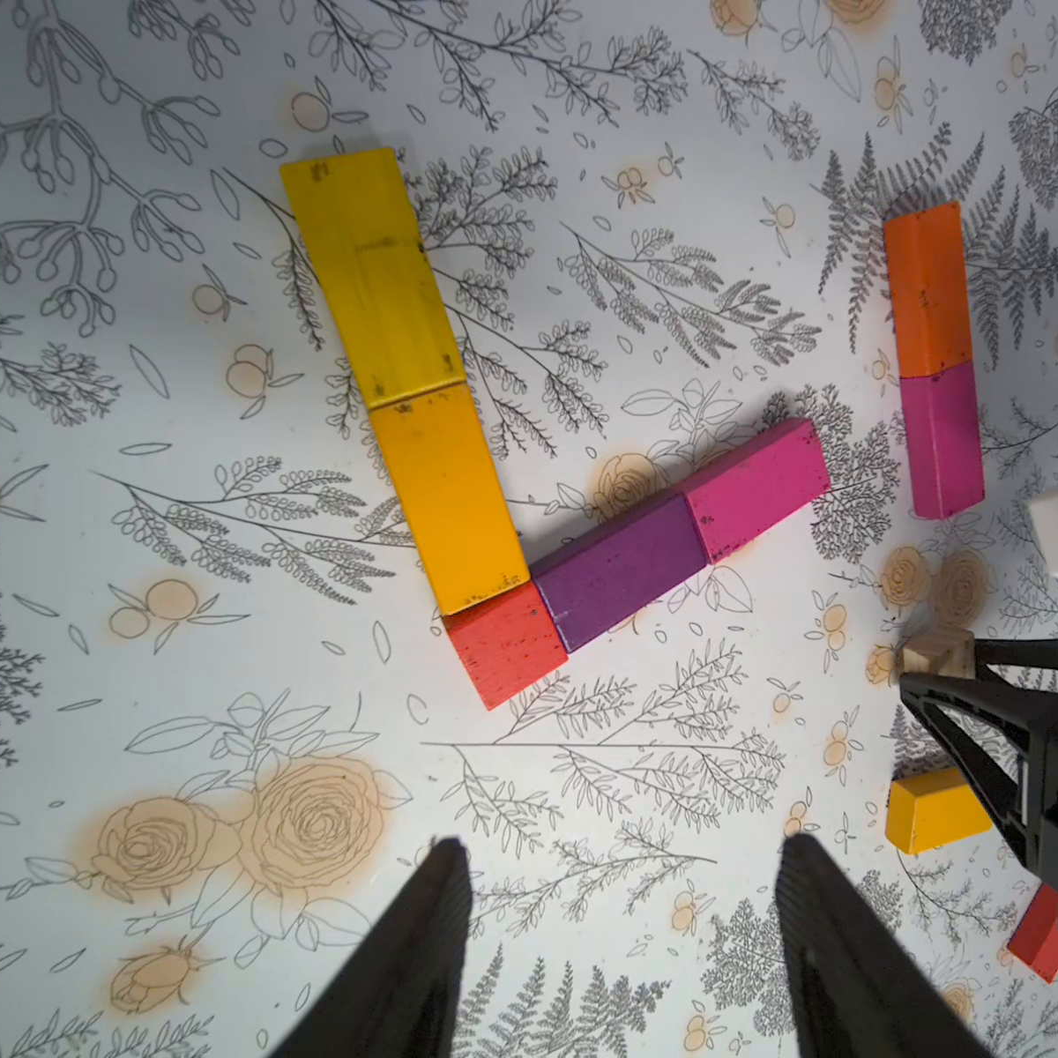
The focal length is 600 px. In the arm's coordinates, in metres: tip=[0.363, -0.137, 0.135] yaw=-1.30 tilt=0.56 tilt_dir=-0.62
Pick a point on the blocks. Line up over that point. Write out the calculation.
Blocks: at (623, 579)
Where the gripper would land: (474, 660)
Error right in the picture ≈ 0.051 m
Error up in the picture ≈ 0.019 m
Picture right, in the arm's axes = (cos(yaw), sin(yaw)) = (cos(-1.30), sin(-1.30)) = (0.267, -0.964)
Picture up, in the arm's axes = (-sin(yaw), cos(yaw)) = (0.964, 0.267)
Move = error right · picture right + error up · picture up = 0.051 · (0.267, -0.964) + 0.019 · (0.964, 0.267) = (0.032, -0.044) m
New position = tip + move = (0.363, -0.137) + (0.032, -0.044) = (0.395, -0.181) m
Length of the move = √(0.032² + (-0.044)²) = 0.054 m
Lined up already (within 0.02 m)? 0.054 ≥ 0.02, so no
